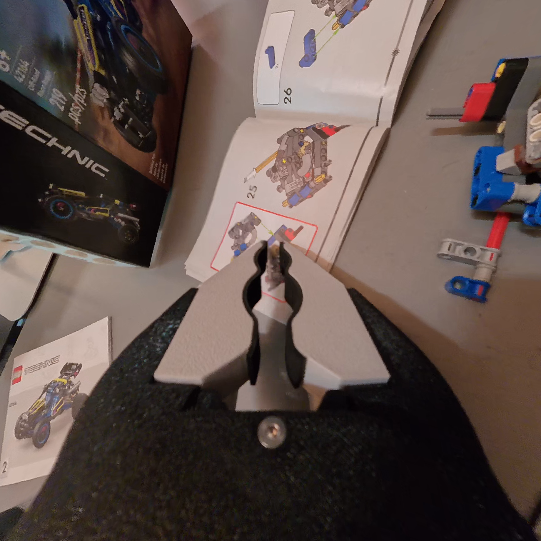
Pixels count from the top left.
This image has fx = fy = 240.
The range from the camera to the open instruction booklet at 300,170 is 5.8 in.
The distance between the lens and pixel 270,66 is 6.5 in.
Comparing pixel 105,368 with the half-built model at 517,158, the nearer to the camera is the half-built model at 517,158.
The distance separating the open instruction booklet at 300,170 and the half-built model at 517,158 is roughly 3.8 in.
